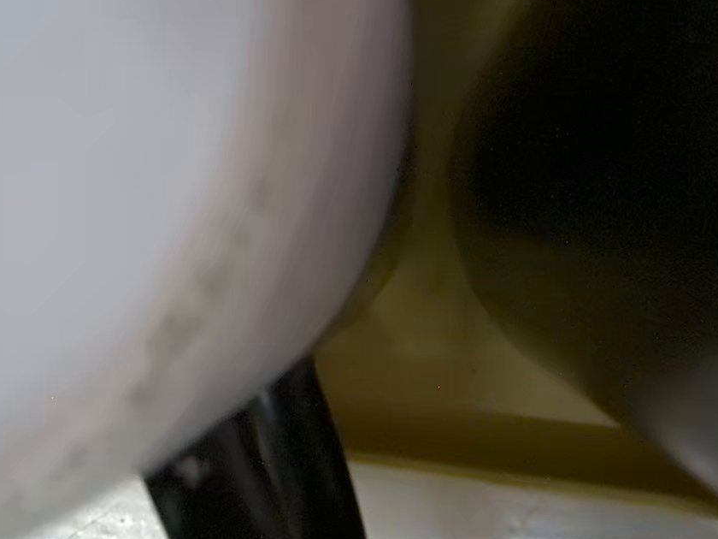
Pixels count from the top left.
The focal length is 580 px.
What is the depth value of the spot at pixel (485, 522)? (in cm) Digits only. 13.2
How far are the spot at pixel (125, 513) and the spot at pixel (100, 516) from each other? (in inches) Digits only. 0.3
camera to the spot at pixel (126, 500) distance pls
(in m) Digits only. 0.134
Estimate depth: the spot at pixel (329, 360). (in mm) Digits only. 128
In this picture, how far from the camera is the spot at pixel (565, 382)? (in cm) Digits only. 12.4
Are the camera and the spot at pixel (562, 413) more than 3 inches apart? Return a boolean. True
